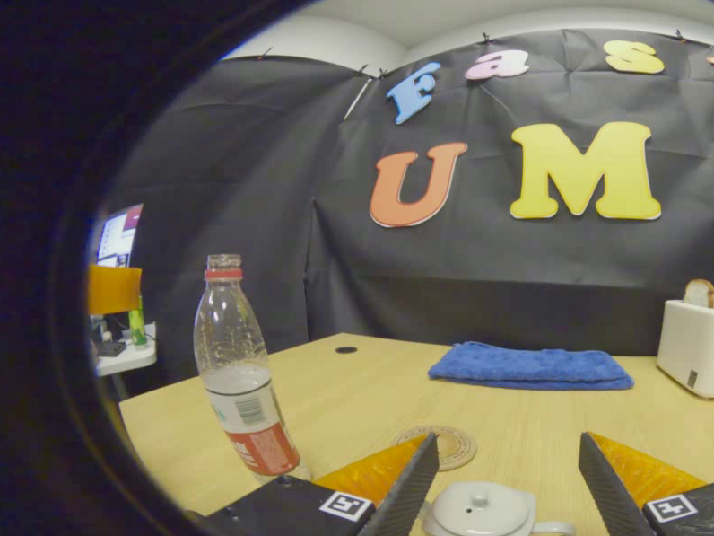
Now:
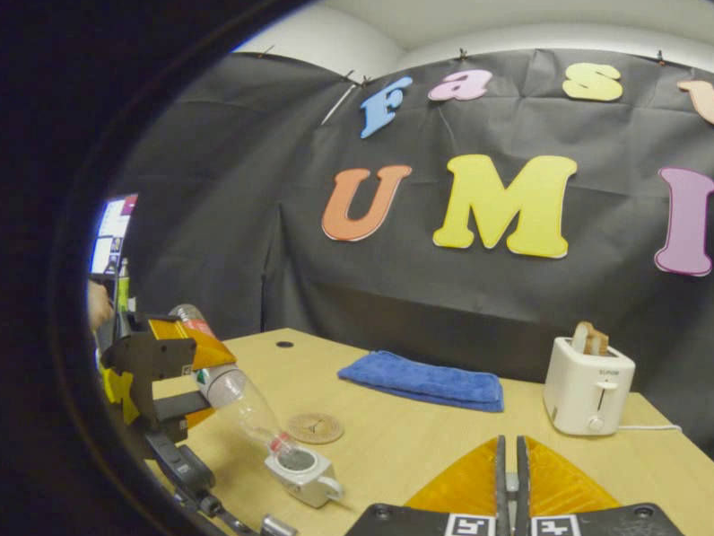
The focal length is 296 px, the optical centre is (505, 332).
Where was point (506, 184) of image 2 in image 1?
[582, 150]
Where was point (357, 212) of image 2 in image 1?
[412, 195]
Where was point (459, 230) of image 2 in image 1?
[540, 199]
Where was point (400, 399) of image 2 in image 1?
[518, 388]
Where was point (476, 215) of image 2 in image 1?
[556, 182]
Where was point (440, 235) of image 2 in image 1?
[519, 207]
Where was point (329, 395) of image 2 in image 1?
[429, 400]
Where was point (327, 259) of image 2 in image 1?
[383, 248]
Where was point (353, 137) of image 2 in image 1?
[387, 125]
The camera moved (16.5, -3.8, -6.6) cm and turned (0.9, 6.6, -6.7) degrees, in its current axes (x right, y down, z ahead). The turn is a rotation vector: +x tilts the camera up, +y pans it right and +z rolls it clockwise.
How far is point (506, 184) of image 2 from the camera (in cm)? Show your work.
Match in image 1: (582, 150)
Lens distortion: too large to triangulate
Estimated depth ~ 65.6 cm
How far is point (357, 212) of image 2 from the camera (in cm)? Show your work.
Match in image 1: (412, 195)
Lens distortion: too large to triangulate
Estimated depth ~ 76.4 cm
